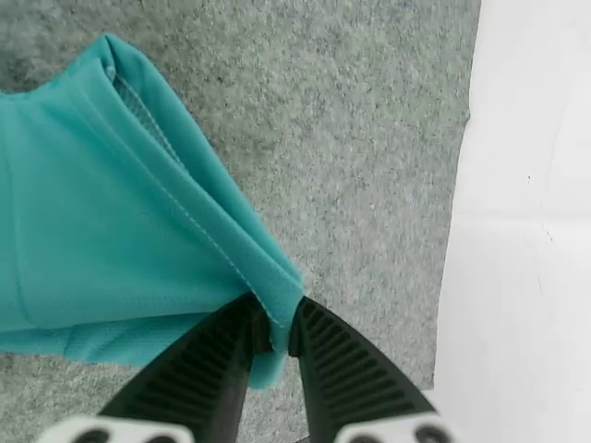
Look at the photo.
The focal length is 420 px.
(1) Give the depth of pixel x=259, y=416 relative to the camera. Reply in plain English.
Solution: 27.8 cm from the camera.
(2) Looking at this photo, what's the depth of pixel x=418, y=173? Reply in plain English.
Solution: Its depth is about 39.4 cm.
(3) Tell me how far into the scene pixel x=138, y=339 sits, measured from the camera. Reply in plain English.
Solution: Pixel x=138, y=339 sits about 15.0 cm away.
